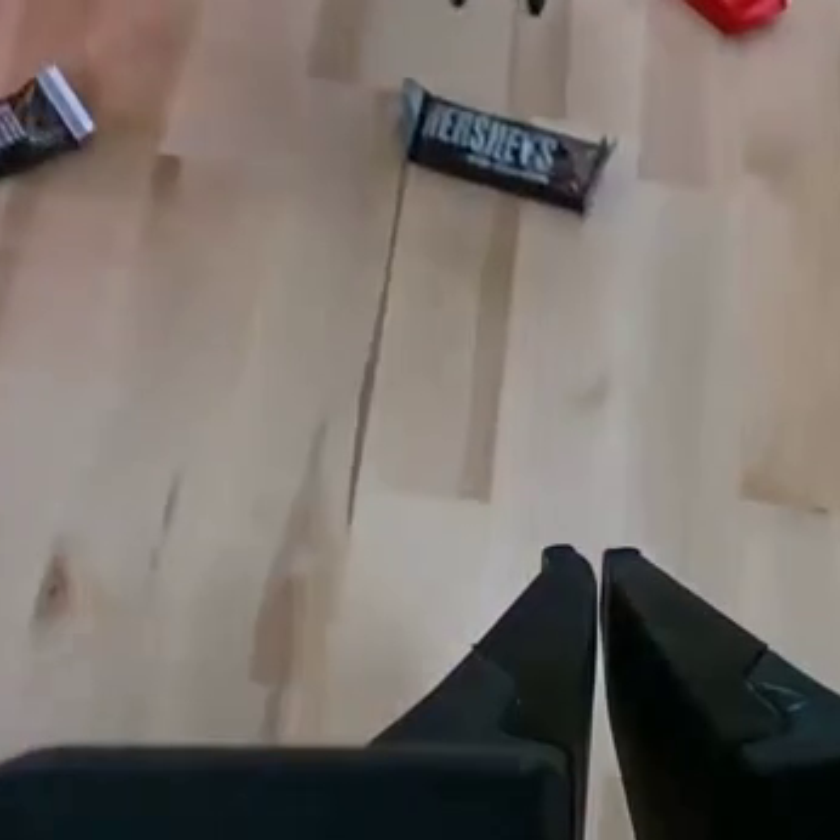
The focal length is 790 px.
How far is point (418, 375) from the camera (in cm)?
27.1
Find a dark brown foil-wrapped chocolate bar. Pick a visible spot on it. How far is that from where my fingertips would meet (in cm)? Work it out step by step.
Where the fingertips would meet: at (599, 582), depth ≈ 11.0 cm
Dark brown foil-wrapped chocolate bar: at (545, 166), depth ≈ 29.4 cm
Forward = object depth - fingertip depth = 29.4 - 11.0 = 18.4 cm
Right of the fingertips ≈ -0.3 cm
Down from the fingertips ≈ -12.3 cm
Total distance = √(forward² + right² + down²) = √(18.4² + (-0.3)² + (-12.3)²) = 22.1 cm
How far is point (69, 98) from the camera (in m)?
0.27
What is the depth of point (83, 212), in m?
0.27
